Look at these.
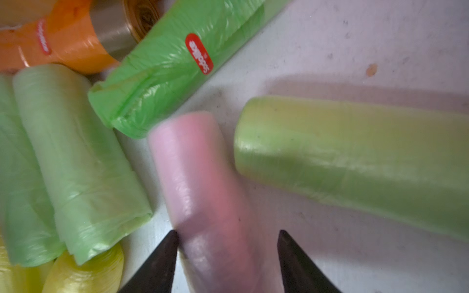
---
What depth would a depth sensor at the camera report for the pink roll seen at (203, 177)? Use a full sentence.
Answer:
The estimated depth of the pink roll seen at (203, 177) from the camera is 98 mm.
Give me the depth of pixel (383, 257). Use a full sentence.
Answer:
Judging by eye, pixel (383, 257) is 107 mm from the camera.
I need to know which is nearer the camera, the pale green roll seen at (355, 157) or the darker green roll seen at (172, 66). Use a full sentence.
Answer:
Between the darker green roll seen at (172, 66) and the pale green roll seen at (355, 157), the nearer to the camera turns out to be the pale green roll.
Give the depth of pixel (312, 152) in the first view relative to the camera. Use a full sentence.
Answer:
The scene depth at pixel (312, 152) in the first view is 82 mm.
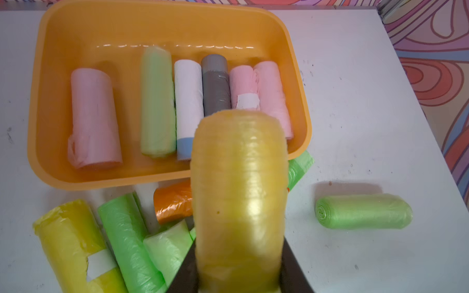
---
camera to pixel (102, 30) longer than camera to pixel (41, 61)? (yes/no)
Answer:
Yes.
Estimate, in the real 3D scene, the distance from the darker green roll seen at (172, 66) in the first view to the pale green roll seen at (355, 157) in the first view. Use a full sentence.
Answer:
A straight line from the darker green roll seen at (172, 66) in the first view to the pale green roll seen at (355, 157) in the first view would be 111 mm long.
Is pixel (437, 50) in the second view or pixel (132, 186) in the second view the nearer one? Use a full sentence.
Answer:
Comparing pixel (437, 50) in the second view and pixel (132, 186) in the second view, the smaller distance from the camera belongs to pixel (132, 186) in the second view.
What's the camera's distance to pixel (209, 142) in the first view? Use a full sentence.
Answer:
The estimated depth of pixel (209, 142) in the first view from the camera is 105 mm.
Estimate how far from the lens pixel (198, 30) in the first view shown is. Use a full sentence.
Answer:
Seen from the camera, pixel (198, 30) in the first view shown lies at a depth of 98 mm.
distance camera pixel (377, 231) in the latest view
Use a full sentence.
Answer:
The estimated depth of pixel (377, 231) in the latest view from the camera is 326 mm.
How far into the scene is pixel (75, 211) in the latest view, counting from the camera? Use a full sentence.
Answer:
The z-distance from the camera to pixel (75, 211) in the latest view is 208 mm.
